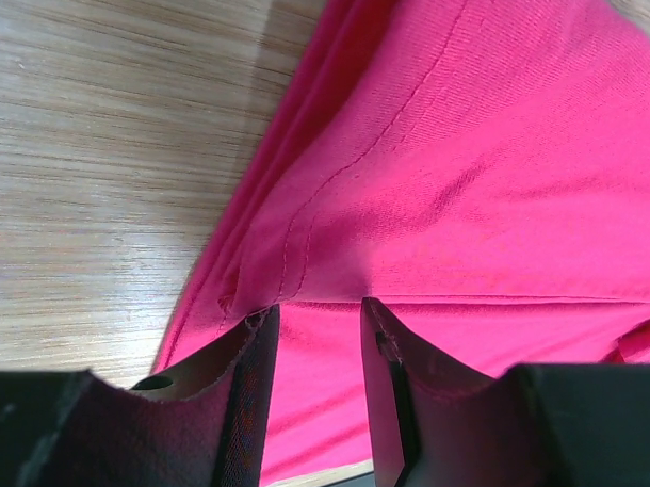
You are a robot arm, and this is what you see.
The surface at (80,85) lies at roughly 8.0 centimetres from the camera.
Of the surface at (496,197) and the surface at (352,136), the one in front from the camera's view is the surface at (352,136).
The surface at (70,458) sits 3.2 centimetres from the camera.
